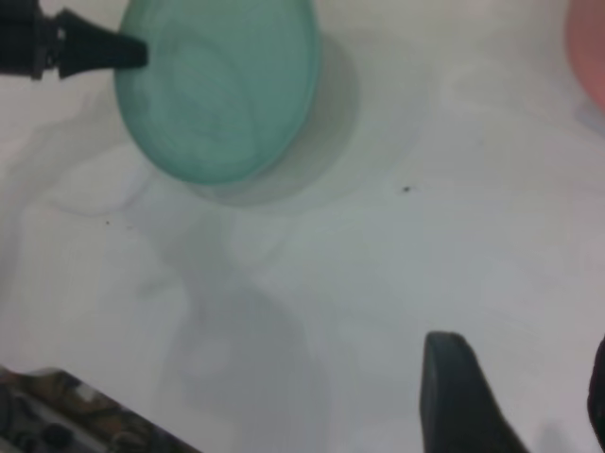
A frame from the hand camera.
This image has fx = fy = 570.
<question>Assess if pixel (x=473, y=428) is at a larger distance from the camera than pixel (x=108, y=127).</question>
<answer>no</answer>
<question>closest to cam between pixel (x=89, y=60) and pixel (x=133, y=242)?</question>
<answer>The nearer one is pixel (x=89, y=60).</answer>
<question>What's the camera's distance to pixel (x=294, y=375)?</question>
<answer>43.5 centimetres or so.</answer>
